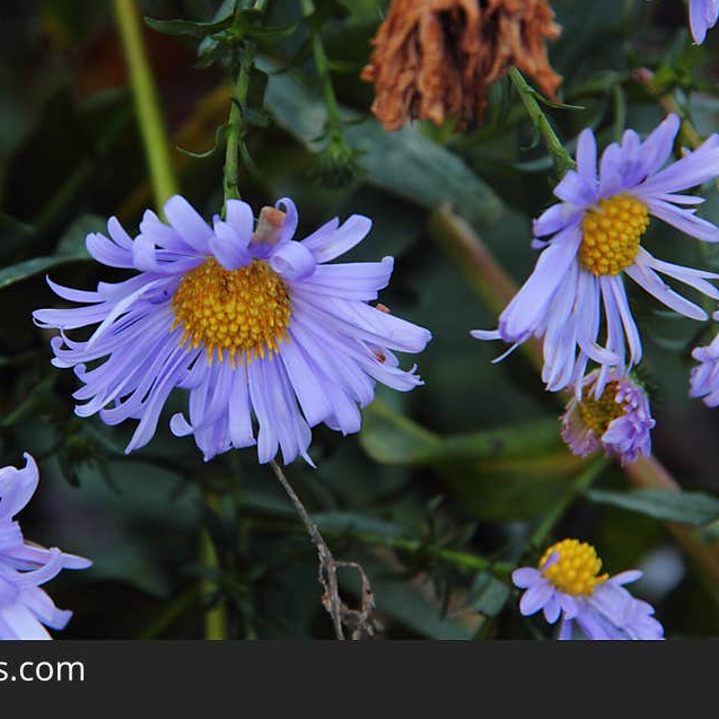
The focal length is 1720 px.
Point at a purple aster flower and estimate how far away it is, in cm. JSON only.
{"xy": [236, 329], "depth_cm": 17.9}
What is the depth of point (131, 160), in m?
0.24
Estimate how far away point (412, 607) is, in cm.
22.1
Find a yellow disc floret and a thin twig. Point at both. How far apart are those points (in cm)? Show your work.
Yellow disc floret: at (233, 310), depth ≈ 17.7 cm
Thin twig: at (332, 577), depth ≈ 17.5 cm
Difference across the image ≈ 2.9 cm
Depth difference = 17.7 - 17.5 = 0.2 cm
Total distance = sqrt(difference across the image^2 + depth difference^2) = sqrt(2.9^2 + 0.2^2) = 2.9 cm
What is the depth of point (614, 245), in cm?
17.0
